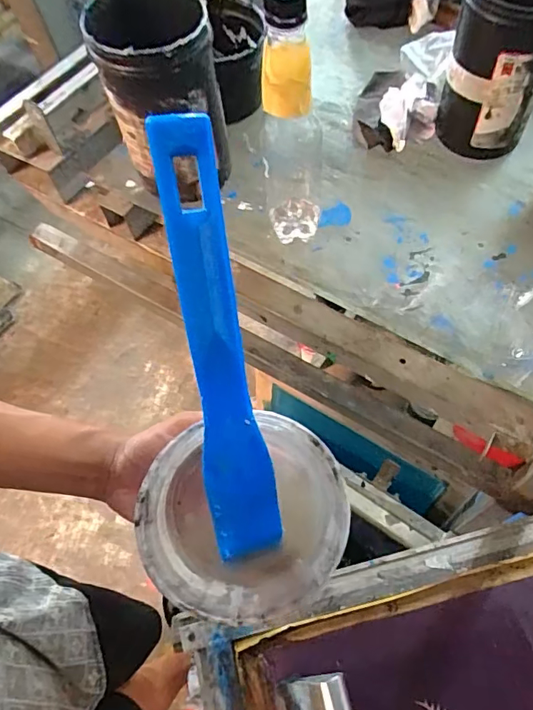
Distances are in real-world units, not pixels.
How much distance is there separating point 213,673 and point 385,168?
59.4 cm

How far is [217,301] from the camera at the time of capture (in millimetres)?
276

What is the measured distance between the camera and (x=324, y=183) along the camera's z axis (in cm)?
60.4

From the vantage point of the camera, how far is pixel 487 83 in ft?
1.743

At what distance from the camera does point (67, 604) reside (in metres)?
0.499

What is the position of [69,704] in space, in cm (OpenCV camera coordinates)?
(-19.4, 34.9, 47.3)

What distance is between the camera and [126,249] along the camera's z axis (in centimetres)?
67.9

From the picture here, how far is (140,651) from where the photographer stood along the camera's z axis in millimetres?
716

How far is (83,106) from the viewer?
2.244 ft

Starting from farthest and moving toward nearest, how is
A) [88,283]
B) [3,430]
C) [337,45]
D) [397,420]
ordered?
[88,283] > [337,45] > [397,420] > [3,430]

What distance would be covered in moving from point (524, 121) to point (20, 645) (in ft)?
2.450

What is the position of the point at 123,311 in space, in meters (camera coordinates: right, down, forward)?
(-0.427, -0.117, 1.608)

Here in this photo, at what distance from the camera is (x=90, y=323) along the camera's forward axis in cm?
160.8

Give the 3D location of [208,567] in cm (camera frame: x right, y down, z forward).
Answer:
(-4.1, 15.7, 35.1)

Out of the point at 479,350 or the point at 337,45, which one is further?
the point at 337,45

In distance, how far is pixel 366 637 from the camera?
19.02 inches

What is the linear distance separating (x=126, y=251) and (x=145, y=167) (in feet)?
0.455

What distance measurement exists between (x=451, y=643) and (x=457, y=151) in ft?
1.847

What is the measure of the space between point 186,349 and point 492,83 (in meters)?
1.100

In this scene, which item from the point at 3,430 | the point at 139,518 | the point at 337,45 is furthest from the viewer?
the point at 337,45

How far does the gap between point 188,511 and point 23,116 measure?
0.506m

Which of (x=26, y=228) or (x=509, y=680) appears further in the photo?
(x=26, y=228)

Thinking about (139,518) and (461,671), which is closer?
(139,518)
